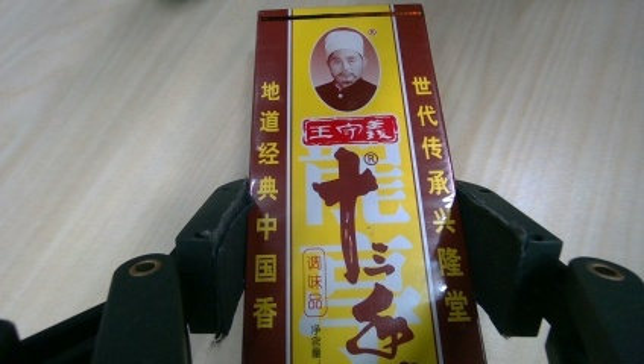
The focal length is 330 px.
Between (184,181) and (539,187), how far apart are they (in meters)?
0.128

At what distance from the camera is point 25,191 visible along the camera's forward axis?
0.402ft

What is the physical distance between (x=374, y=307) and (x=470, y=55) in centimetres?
11.0

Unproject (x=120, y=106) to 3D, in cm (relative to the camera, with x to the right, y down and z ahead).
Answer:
(-8.2, -3.1, 13.3)

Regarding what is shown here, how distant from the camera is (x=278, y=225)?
8.0 cm

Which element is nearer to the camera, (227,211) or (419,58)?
(227,211)

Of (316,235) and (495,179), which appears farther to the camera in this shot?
(495,179)

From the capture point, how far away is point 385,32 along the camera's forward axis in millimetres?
98

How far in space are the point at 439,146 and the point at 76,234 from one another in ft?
0.410

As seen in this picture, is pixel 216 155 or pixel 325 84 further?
pixel 216 155

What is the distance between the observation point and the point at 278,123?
9.1 cm

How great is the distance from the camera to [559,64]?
13.2 centimetres

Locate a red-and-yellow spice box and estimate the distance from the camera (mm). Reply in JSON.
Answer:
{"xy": [353, 188], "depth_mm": 82}

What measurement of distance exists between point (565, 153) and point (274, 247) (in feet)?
0.364

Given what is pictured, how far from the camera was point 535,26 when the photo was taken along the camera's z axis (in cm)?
13.8

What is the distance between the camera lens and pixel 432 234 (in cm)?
8.0

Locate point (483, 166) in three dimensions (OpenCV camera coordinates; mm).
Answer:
(58, -6, 119)

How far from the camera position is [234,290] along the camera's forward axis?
75mm
